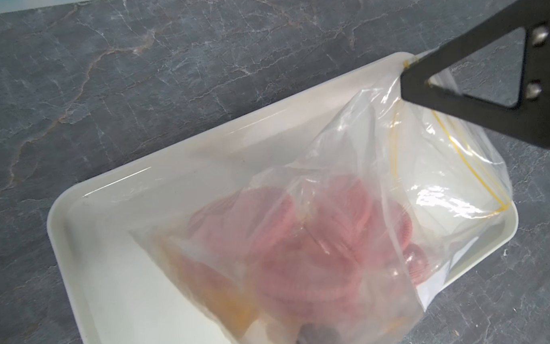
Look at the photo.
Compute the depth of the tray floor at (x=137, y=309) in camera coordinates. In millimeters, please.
I'd estimate 239 millimeters.
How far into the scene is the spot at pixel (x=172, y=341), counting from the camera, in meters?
Looks like 0.231 meters.
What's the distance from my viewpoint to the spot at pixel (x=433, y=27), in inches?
It's roughly 13.6 inches from the lens.
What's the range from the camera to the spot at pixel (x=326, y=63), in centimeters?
Roughly 32.3 centimeters from the viewpoint.
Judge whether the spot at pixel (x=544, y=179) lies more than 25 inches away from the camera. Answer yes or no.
No.
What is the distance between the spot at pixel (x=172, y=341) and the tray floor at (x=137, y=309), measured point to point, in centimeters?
roughly 3.8 centimeters
